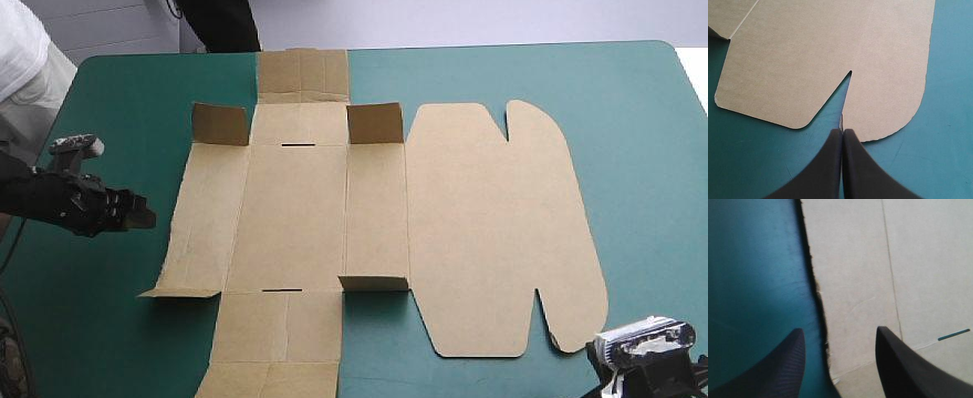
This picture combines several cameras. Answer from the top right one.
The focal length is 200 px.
Q: tcp to the lid @ [812, 54] along the approach axis, how far
No need to be exact.
A: 18 cm
Q: How do I reposition the tool tip sideways and up or down so it's aimed at the lid @ [812, 54]? No need to be exact.
A: left by 4 cm and up by 2 cm
